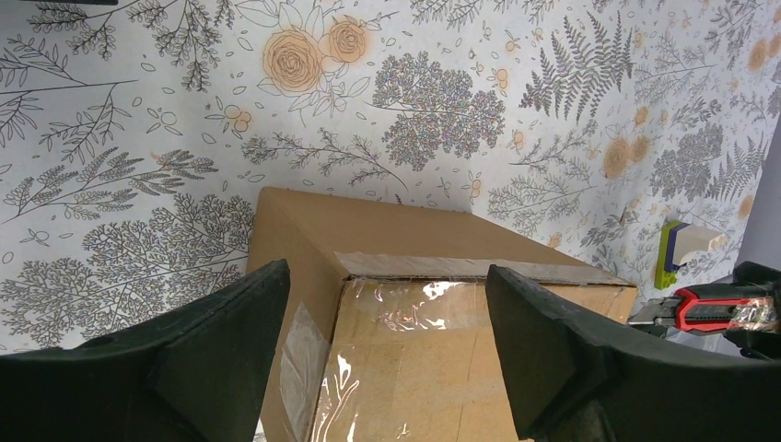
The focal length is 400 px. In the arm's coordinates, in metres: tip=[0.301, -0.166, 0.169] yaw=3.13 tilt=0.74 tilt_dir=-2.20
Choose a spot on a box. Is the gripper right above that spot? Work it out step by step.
Box: pixel (378, 255)
Where the gripper would land: (378, 268)
Error right in the picture ≈ 0.007 m
Error up in the picture ≈ -0.001 m
Picture right, in the arm's axes = (cos(yaw), sin(yaw)) = (cos(3.13), sin(3.13)) = (-1.000, 0.012)
Picture up, in the arm's axes = (-sin(yaw), cos(yaw)) = (-0.012, -1.000)
Move = error right × picture right + error up × picture up = 0.007 × (-1.000, 0.012) + (-0.001) × (-0.012, -1.000) = (-0.007, 0.001) m
Target = tip + move = (0.301, -0.166) + (-0.007, 0.001) = (0.294, -0.165) m
Length of the move = √((-0.007)² + 0.001²) = 0.007 m
Lined up (within 0.02 m)? 0.007 < 0.02, so yes
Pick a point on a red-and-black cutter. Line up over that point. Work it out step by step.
Red-and-black cutter: pixel (698, 310)
Where the gripper would land: (378, 268)
Error right in the picture ≈ 0.209 m
Error up in the picture ≈ -0.059 m
Picture right, in the arm's axes = (cos(yaw), sin(yaw)) = (cos(3.13), sin(3.13)) = (-1.000, 0.012)
Picture up, in the arm's axes = (-sin(yaw), cos(yaw)) = (-0.012, -1.000)
Move = error right × picture right + error up × picture up = 0.209 × (-1.000, 0.012) + (-0.059) × (-0.012, -1.000) = (-0.208, 0.062) m
Target = tip + move = (0.301, -0.166) + (-0.208, 0.062) = (0.093, -0.104) m
Length of the move = √((-0.208)² + 0.062²) = 0.217 m
Lined up before the move (within 0.02 m)? 0.217 ≥ 0.02, so no
